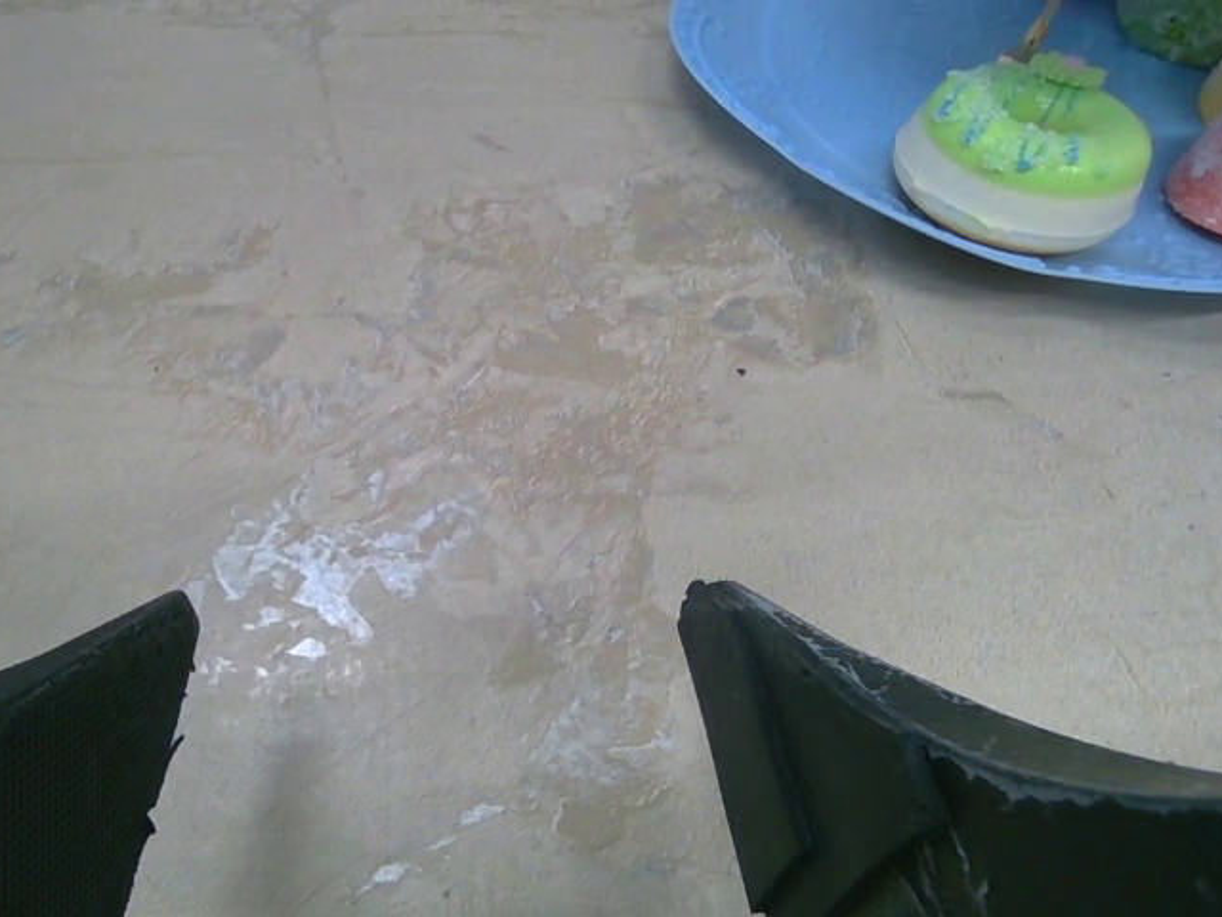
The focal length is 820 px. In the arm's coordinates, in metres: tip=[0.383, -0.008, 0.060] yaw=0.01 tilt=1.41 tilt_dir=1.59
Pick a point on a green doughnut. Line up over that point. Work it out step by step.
Green doughnut: pixel (1026, 125)
Going straight down, the gripper lands at: (463, 689)
Gap right in the picture ≈ 0.156 m
Gap up in the picture ≈ 0.144 m
Picture right, in the arm's axes = (cos(yaw), sin(yaw)) = (cos(0.01), sin(0.01)) = (1.000, 0.010)
Picture up, in the arm's axes = (-sin(yaw), cos(yaw)) = (-0.010, 1.000)
Move = gap right * picture right + gap up * picture up = 0.156 * (1.000, 0.010) + 0.144 * (-0.010, 1.000) = (0.155, 0.146) m
Goal = tip + move = (0.383, -0.008) + (0.155, 0.146) = (0.538, 0.138) m
Length of the move = sqrt(0.155^2 + 0.146^2) = 0.213 m
Already lined up (within 0.02 m)? 0.213 >= 0.02, so no
